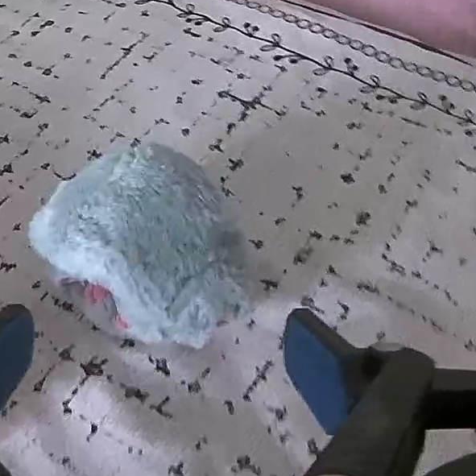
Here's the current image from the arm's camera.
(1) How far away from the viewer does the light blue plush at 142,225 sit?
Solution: 24.3cm.
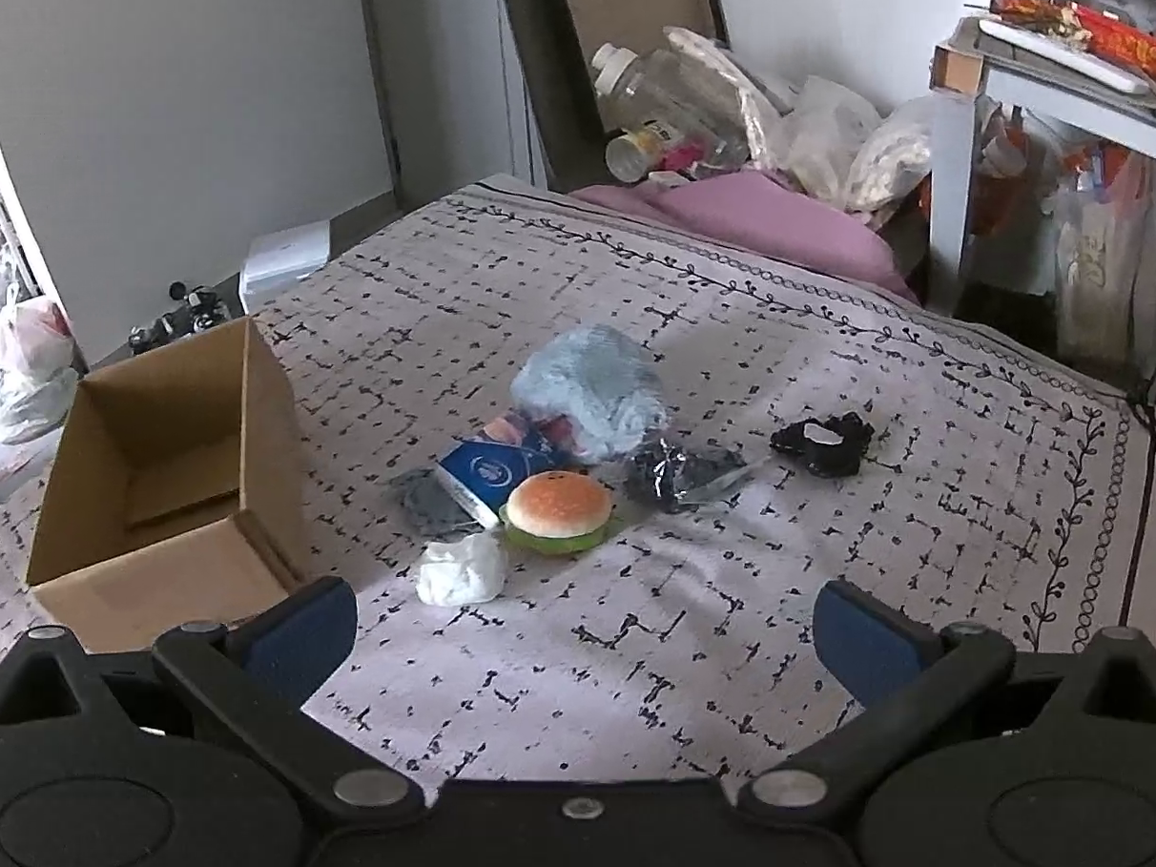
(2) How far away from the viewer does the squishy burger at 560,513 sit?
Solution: 39.9cm.
